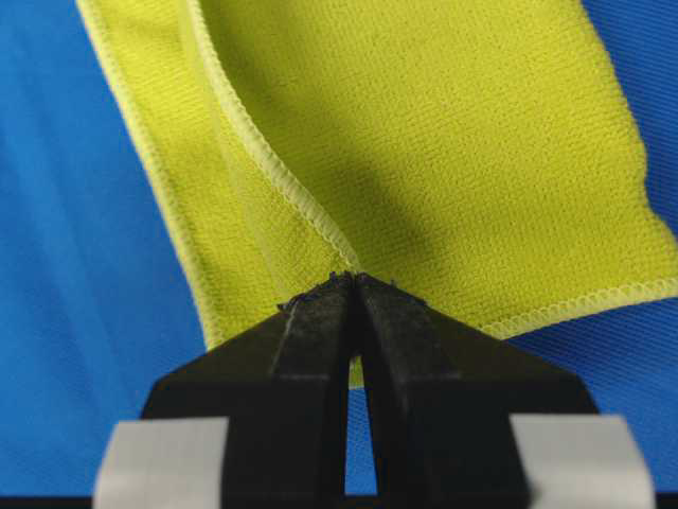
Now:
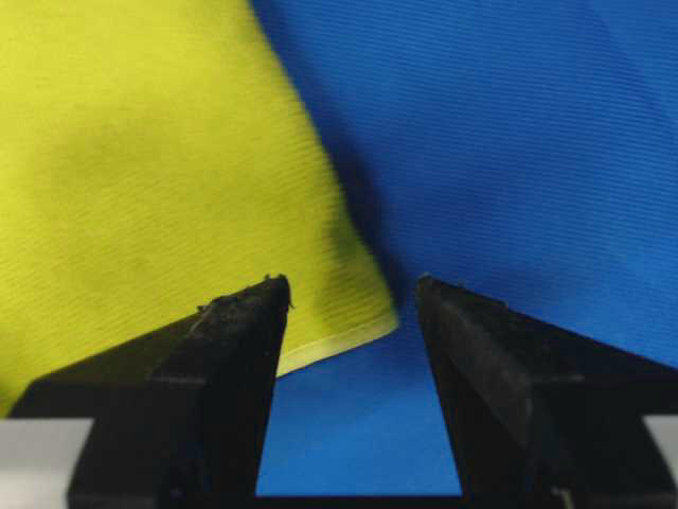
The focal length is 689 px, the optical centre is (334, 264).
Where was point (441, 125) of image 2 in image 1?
out of view
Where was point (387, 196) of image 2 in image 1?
[675, 160]
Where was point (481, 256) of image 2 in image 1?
out of view
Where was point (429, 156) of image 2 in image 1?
out of view
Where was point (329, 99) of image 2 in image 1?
[629, 54]
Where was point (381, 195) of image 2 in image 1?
[669, 159]
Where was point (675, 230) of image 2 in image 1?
out of view
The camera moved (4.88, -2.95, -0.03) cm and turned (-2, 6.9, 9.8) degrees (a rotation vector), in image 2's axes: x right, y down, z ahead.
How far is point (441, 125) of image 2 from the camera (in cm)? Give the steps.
Same point in image 1: out of view, so can't triangulate
Depth by eye ~ 19.7 cm
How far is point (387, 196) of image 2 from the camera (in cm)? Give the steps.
Same point in image 1: (675, 160)
Lens distortion: small
Without the rotation = (675, 160) rotated by (2, -6.9, -9.8) degrees = (556, 94)
Parallax in x = 556 - 387 = 169 px
Pixels from centre = 556 - 334 = 222 px
Depth = (focal length * move right - pixels from centre * move ahead) / parallax = (689 * 4.88 - 222 * (-0.03)) / 169 = (3362.32 - (-6.66)) / 169 = 3368.98 / 169 = 19.9 cm
